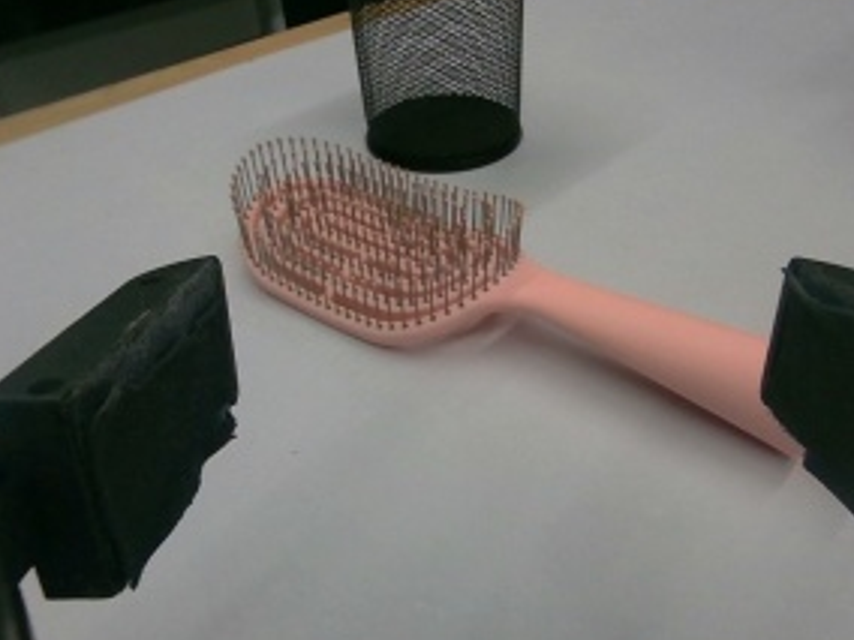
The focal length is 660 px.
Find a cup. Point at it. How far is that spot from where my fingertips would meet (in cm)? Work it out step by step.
Where the fingertips would meet: pixel (485, 290), depth ≈ 10.8 cm
Cup: pixel (437, 7), depth ≈ 28.8 cm
Forward = object depth - fingertip depth = 28.8 - 10.8 = 18.0 cm
Right of the fingertips ≈ -1.3 cm
Down from the fingertips ≈ -13.3 cm
Distance = sqrt(forward^2 + right^2 + down^2) = sqrt(18.0^2 + (-1.3)^2 + (-13.3)^2) = 22.4 cm
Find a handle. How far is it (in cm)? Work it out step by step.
Position in the image: (690, 353)
Edge pixels: (651, 376), (685, 313)
Size in pixels = sqrt((685 - 651)^2 + (376 - 313)^2) = 72 px
Physical size ≈ 2.2 cm
Depth = focal length * physical size / size in pixels = 660 * 2.2 / 72 = 20.2 cm
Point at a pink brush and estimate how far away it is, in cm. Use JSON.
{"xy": [380, 247], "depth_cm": 25.4}
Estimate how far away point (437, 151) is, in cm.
32.8
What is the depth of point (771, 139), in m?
0.34
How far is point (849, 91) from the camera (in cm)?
38.2
